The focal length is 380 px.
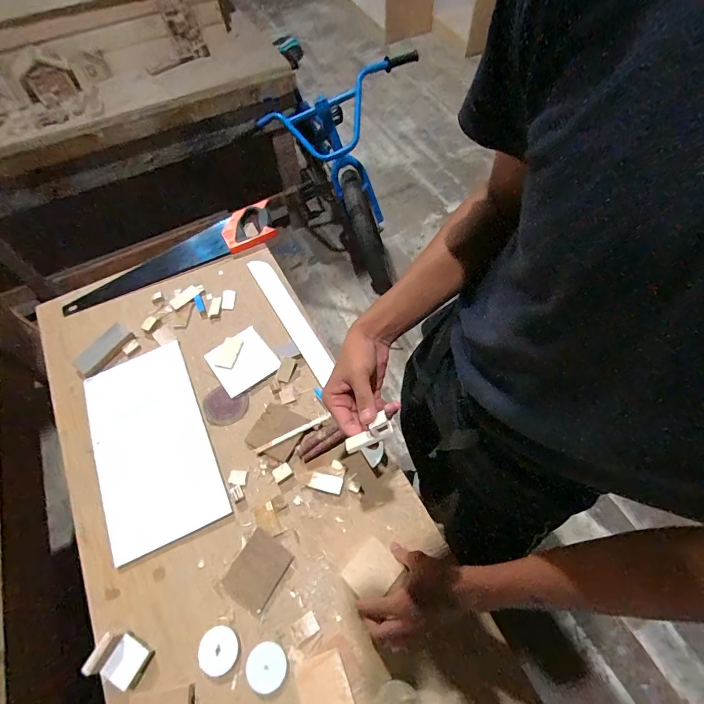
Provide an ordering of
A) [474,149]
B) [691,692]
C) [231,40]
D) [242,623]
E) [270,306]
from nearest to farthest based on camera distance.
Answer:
[242,623] → [270,306] → [691,692] → [231,40] → [474,149]

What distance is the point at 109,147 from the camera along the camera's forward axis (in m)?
1.33

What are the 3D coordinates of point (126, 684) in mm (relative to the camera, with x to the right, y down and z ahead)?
(-306, 451, 514)

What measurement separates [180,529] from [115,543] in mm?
101

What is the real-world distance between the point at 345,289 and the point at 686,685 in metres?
1.72

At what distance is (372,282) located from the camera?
5.995 ft

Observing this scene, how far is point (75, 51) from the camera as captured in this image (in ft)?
4.30

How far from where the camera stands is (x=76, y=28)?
1.29 metres

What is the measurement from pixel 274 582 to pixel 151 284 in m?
0.66

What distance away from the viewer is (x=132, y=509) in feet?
2.06

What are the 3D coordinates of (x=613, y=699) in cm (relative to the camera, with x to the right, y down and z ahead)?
(75.0, 99.5, 108.7)

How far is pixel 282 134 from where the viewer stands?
152.5 centimetres

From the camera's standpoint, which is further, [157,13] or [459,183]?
[459,183]

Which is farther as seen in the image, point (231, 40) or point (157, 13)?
point (231, 40)

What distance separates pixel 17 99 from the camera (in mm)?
1282

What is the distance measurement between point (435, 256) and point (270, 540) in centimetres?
49.8

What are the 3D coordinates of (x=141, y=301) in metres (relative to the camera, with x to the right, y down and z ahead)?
(-0.459, -0.111, 0.828)

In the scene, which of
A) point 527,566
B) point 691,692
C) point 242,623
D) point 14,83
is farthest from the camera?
point 14,83

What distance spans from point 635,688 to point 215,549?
4.099 feet

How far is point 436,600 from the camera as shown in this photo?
1.643ft

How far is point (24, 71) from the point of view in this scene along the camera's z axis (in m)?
1.27

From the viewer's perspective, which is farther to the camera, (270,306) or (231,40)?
(231,40)

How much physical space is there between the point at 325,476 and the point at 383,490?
10.0cm
